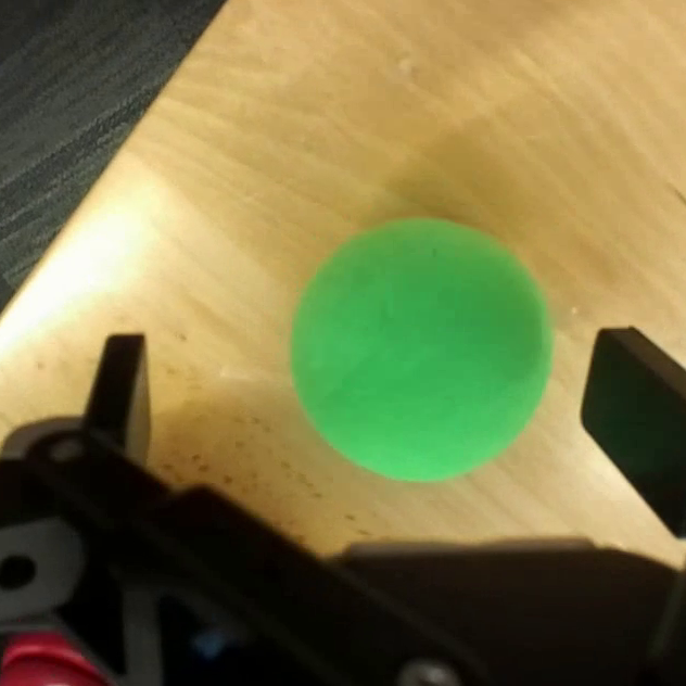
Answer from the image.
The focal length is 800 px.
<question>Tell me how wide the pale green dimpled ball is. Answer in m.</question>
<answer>0.054</answer>
